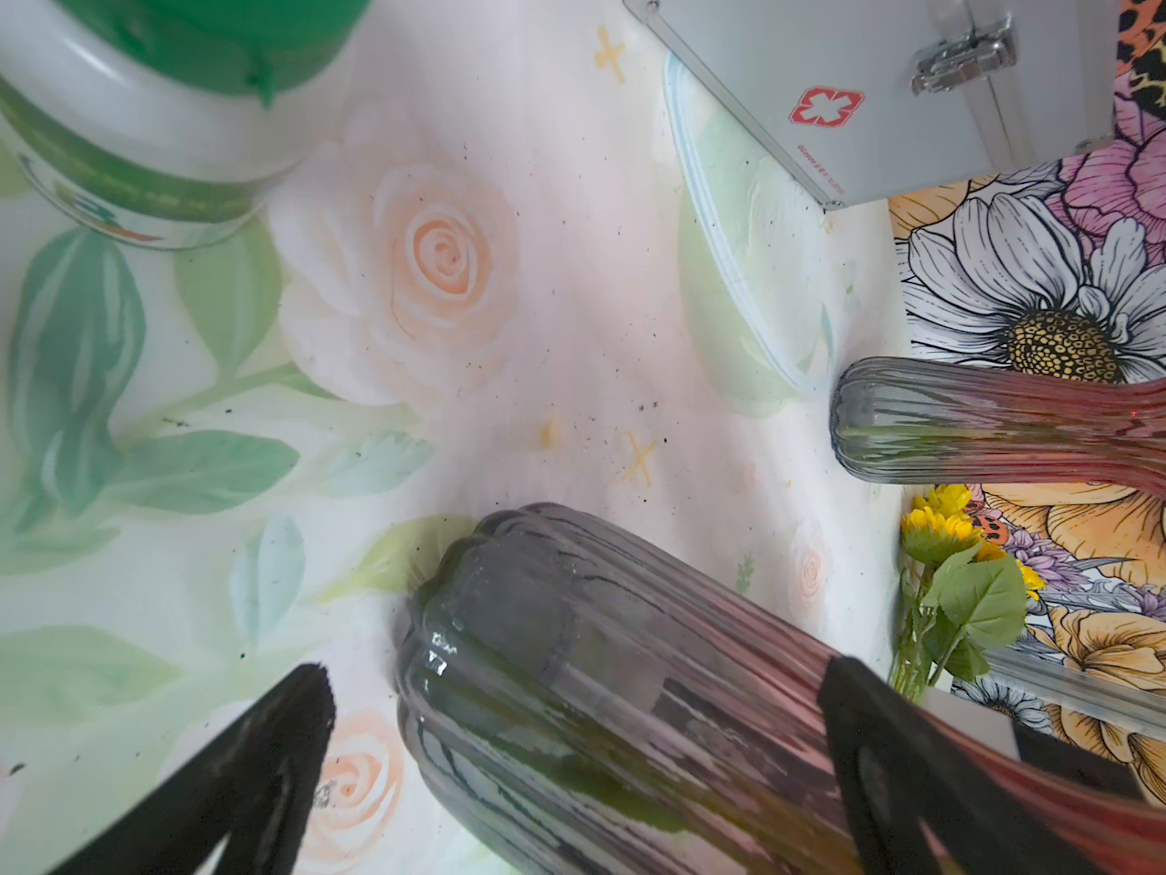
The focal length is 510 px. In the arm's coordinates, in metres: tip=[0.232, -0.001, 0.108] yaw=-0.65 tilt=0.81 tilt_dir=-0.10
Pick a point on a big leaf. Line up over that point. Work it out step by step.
Big leaf: pixel (75, 350)
Going straight down, the gripper lands at: (378, 546)
Gap right in the picture ≈ -0.069 m
Gap up in the picture ≈ 0.061 m
Picture right, in the arm's axes = (cos(yaw), sin(yaw)) = (cos(-0.65), sin(-0.65)) = (0.796, -0.605)
Picture up, in the arm's axes = (-sin(yaw), cos(yaw)) = (0.605, 0.796)
Move = gap right × picture right + gap up × picture up = -0.069 × (0.796, -0.605) + 0.061 × (0.605, 0.796) = (-0.018, 0.090) m
Goal = tip + move = (0.232, -0.001) + (-0.018, 0.090) = (0.214, 0.089) m
Distance to move = √((-0.018)² + 0.090²) = 0.092 m
Lined up already (within 0.02 m)? 0.092 ≥ 0.02, so no
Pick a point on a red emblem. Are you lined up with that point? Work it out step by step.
Red emblem: pixel (826, 107)
Going straight down, the gripper lands at: (378, 546)
Gap right in the picture ≈ 0.248 m
Gap up in the picture ≈ 0.193 m
Picture right, in the arm's axes = (cos(yaw), sin(yaw)) = (cos(-0.65), sin(-0.65)) = (0.796, -0.605)
Picture up, in the arm's axes = (-sin(yaw), cos(yaw)) = (0.605, 0.796)
Move = gap right × picture right + gap up × picture up = 0.248 × (0.796, -0.605) + 0.193 × (0.605, 0.796) = (0.314, 0.004) m
Goal = tip + move = (0.232, -0.001) + (0.314, 0.004) = (0.546, 0.003) m
Distance to move = √(0.314² + 0.004²) = 0.314 m
Lined up (within 0.02 m)? 0.314 ≥ 0.02, so no
